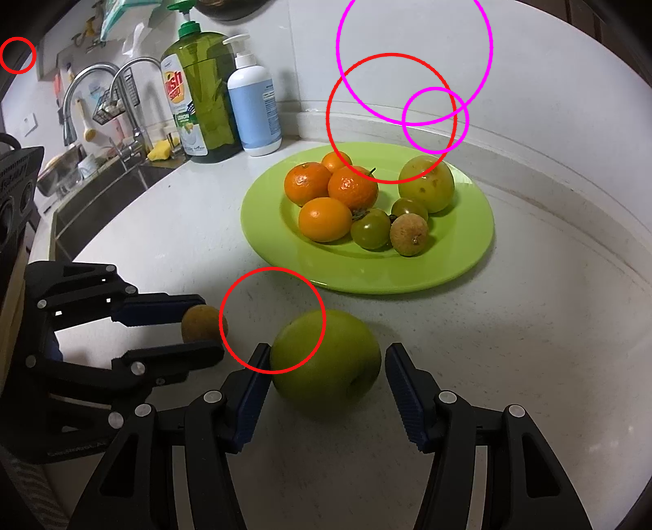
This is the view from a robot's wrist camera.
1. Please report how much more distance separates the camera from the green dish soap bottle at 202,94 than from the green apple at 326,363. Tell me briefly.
About 6.0 inches further away.
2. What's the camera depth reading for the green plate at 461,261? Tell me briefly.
5.8 inches.
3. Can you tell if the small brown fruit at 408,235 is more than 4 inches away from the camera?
Yes.
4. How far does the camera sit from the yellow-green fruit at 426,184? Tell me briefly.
About 6.7 inches.
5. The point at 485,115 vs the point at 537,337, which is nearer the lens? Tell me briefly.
The point at 537,337 is closer to the camera.
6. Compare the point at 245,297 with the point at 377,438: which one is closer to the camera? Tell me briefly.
The point at 377,438 is closest.
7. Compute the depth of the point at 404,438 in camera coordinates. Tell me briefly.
Close to 4.1 inches.
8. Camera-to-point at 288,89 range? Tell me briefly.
Somewhere near 11.9 inches.
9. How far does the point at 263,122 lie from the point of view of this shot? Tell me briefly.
Roughly 11.0 inches.
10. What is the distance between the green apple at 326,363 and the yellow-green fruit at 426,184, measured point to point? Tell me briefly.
5.9 inches or so.
